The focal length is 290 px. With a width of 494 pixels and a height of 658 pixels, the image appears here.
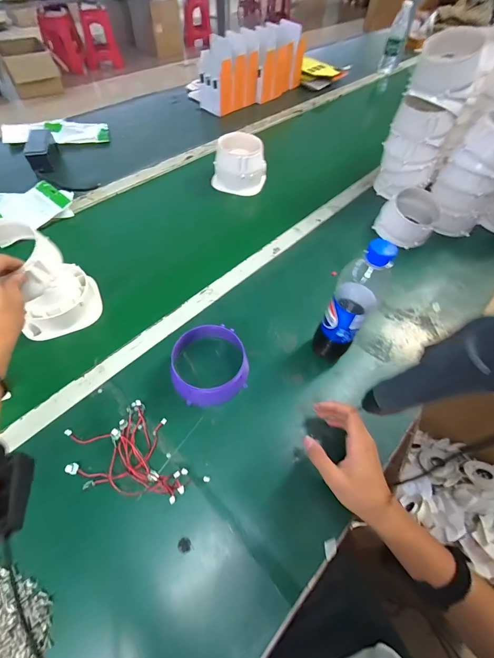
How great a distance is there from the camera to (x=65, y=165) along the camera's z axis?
0.845 meters

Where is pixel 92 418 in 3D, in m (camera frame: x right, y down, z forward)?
(-0.233, 0.135, 0.441)

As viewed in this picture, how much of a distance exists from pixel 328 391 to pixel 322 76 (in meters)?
1.263

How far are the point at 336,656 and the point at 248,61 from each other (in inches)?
55.55

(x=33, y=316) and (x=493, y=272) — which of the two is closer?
(x=33, y=316)

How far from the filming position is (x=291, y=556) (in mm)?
366

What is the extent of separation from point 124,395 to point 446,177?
0.783 m

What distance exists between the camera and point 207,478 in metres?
0.402

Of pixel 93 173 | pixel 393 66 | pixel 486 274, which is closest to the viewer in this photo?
pixel 486 274

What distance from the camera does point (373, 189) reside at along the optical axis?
0.805 m

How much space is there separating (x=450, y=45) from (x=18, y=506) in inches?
42.78

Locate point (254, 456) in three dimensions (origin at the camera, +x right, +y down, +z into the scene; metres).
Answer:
(0.011, 0.187, 0.427)

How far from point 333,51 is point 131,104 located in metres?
1.075

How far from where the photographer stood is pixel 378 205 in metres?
0.761

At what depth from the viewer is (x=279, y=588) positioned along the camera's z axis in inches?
13.76

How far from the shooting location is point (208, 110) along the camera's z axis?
0.990 metres

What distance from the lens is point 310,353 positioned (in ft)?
1.721

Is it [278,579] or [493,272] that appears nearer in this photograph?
[278,579]

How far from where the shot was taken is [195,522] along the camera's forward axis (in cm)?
38.1

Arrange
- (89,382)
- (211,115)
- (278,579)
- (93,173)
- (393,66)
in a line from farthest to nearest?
(393,66) > (211,115) > (93,173) > (89,382) > (278,579)

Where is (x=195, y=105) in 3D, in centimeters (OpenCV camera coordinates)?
(-18.0, -77.9, 101.7)

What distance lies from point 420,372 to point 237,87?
1.122m

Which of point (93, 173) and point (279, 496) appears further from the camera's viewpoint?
point (93, 173)
